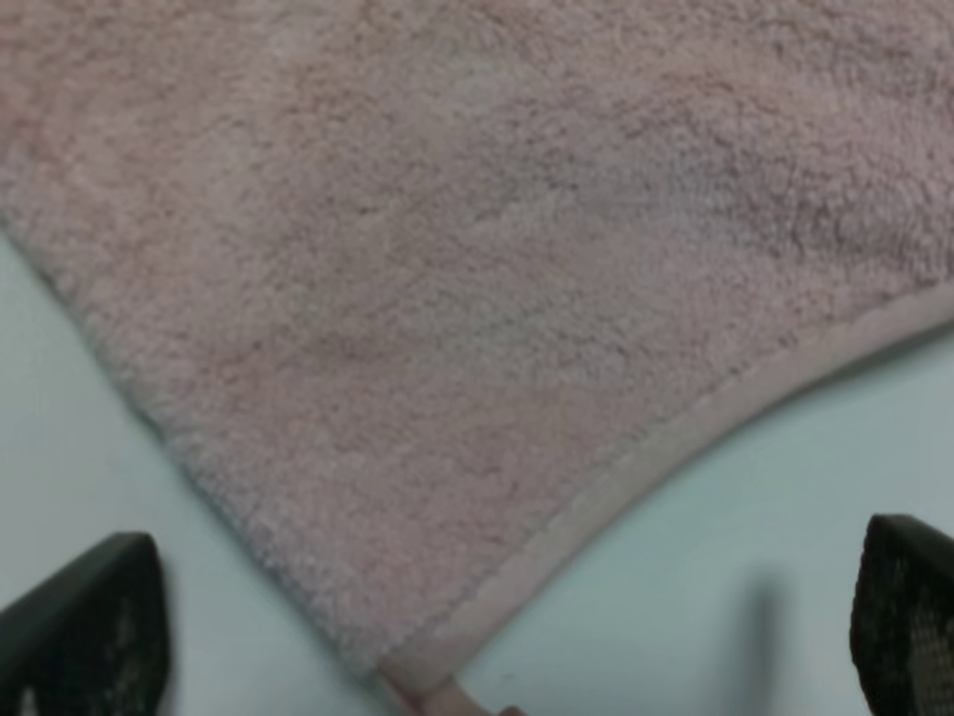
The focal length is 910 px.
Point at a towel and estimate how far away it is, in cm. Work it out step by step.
Pixel: (492, 269)
Opposite edges: (96, 345), (883, 345)
Size in the image = 883 - 96 = 787 px
Real size ≈ 10.4 cm
Depth = focal length × real size / size in the image = 910 × 10.4 / 787 = 12.0 cm
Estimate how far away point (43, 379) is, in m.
0.12
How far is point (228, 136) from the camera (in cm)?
11.3
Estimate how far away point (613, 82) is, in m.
0.12
